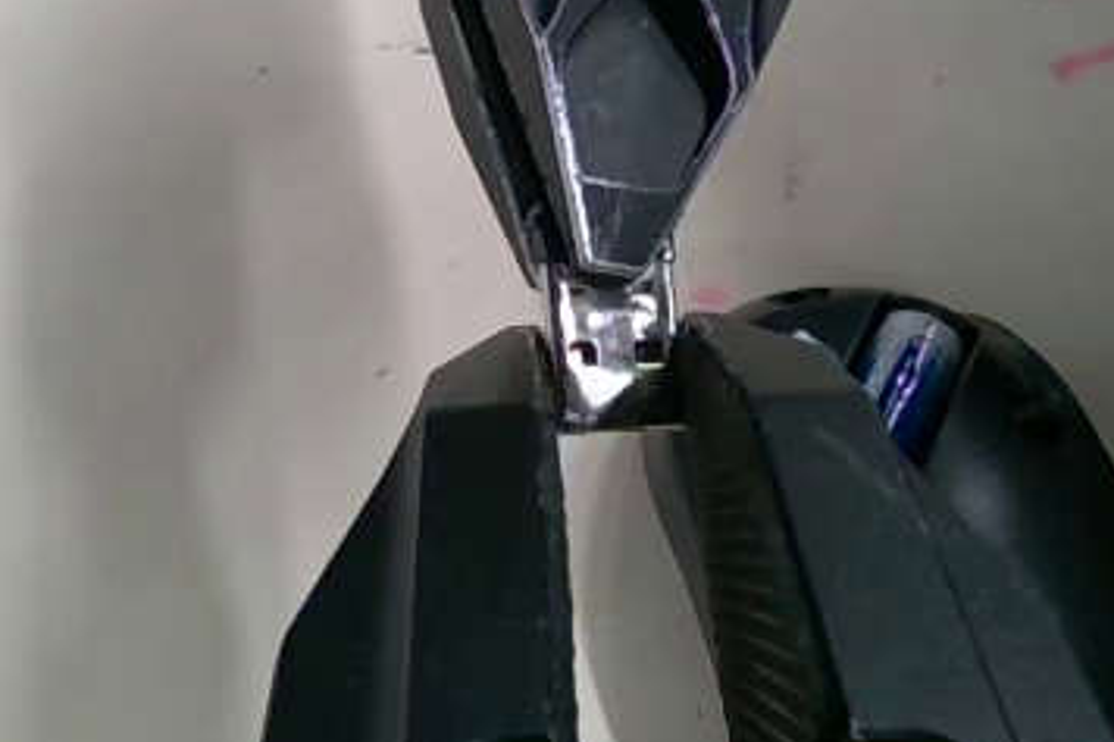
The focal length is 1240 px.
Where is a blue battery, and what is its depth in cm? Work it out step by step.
Position in the image: (912, 364)
Opposite edges: (864, 359), (946, 400)
Apparent size = √((946 − 864)² + (400 − 359)²) = 92 px
Real size ≈ 1.2 cm
Distance = focal length × real size ÷ apparent size = 1240 × 1.2 ÷ 92 = 16.2 cm
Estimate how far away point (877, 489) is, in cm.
7.1
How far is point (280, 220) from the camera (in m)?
0.226
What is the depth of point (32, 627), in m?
0.189
